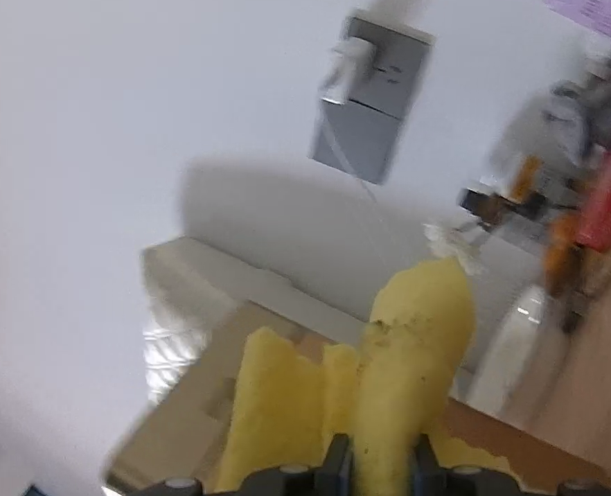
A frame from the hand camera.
Which is at less depth: the surface at (564, 295) or the surface at (222, 341)? Use a full sentence. Answer: The nearer to the camera, of the surface at (564, 295) and the surface at (222, 341), is the surface at (222, 341).
does the folded yellow cloth at pixel (402, 377) exceed 7in in distance from the camera Answer: no
